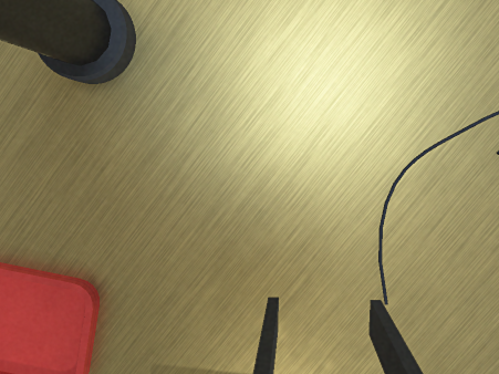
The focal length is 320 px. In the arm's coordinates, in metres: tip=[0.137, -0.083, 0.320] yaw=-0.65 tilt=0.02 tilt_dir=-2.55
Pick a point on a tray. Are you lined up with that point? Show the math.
Tray: at (16, 324)
Going straight down, the gripper lands at: (306, 199)
Offset right in the picture ~ -0.305 m
Offset up in the picture ~ -0.143 m
Picture right, in the arm's axes = (cos(yaw), sin(yaw)) = (cos(-0.65), sin(-0.65)) = (0.796, -0.605)
Picture up, in the arm's axes = (-sin(yaw), cos(yaw)) = (0.605, 0.796)
Move = offset right * picture right + offset up * picture up = -0.305 * (0.796, -0.605) + (-0.143) * (0.605, 0.796) = (-0.329, 0.071) m
New position = tip + move = (0.137, -0.083) + (-0.329, 0.071) = (-0.192, -0.012) m
Distance to move = sqrt((-0.329)**2 + 0.071**2) = 0.337 m
Lined up (within 0.02 m)? 0.337 >= 0.02, so no
